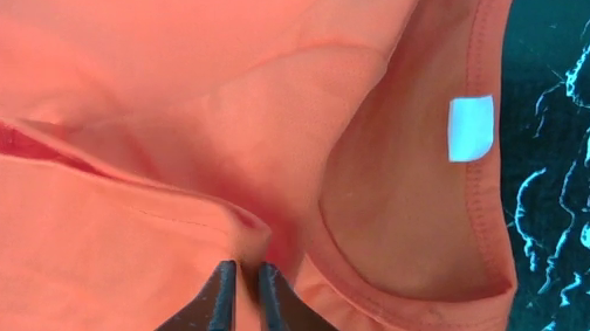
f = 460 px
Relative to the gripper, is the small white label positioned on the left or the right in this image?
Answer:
right
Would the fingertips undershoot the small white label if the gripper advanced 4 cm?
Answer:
yes
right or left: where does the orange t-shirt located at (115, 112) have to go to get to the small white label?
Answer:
right
